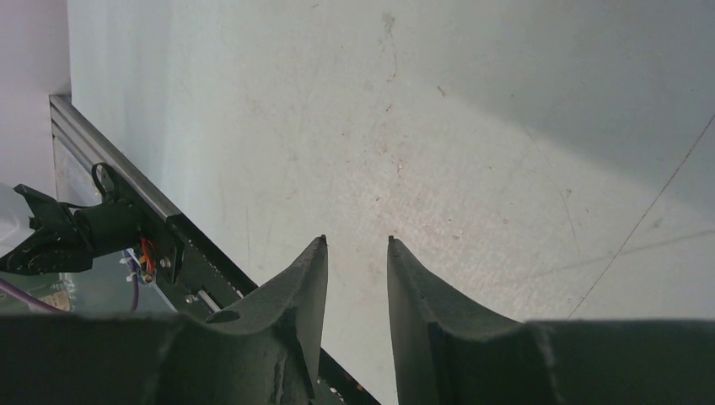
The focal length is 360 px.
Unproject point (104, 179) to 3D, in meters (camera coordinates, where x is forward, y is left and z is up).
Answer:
(0.499, 0.355, 0.033)

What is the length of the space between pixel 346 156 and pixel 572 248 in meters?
0.156

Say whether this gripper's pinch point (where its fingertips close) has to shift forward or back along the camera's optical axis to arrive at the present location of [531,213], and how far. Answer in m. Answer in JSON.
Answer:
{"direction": "forward", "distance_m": 0.051}

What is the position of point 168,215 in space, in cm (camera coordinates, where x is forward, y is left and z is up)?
(44.3, 23.6, -1.6)

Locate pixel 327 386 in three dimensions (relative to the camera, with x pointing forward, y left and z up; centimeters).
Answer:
(33.8, 3.1, -17.2)

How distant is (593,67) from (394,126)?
0.369 ft

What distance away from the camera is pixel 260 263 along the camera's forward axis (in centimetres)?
35.6

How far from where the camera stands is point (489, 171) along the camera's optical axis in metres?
0.209

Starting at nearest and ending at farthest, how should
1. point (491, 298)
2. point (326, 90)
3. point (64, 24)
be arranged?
point (491, 298), point (326, 90), point (64, 24)

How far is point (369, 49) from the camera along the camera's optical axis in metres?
0.238

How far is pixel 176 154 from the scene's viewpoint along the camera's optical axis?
407mm

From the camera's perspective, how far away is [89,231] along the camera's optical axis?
42.3 cm

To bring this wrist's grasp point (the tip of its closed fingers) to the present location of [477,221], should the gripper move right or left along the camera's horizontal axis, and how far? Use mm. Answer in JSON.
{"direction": "right", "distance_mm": 72}

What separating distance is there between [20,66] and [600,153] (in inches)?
30.16

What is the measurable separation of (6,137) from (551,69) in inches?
31.04

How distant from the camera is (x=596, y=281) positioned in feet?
0.617

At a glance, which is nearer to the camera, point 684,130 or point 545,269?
point 684,130

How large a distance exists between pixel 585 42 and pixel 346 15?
145 millimetres

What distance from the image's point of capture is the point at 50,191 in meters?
0.683

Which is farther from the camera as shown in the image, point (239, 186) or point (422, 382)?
point (239, 186)

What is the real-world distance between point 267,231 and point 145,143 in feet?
0.747

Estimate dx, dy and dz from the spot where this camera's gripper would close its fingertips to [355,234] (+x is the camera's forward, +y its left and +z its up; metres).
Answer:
(0.129, 0.002, -0.007)

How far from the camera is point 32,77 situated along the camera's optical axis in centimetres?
57.1

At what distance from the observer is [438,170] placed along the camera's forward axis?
227mm

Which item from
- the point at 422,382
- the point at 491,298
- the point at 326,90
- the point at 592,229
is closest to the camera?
the point at 422,382

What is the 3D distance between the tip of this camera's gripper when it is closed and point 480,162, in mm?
102

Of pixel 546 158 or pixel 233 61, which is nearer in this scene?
pixel 546 158
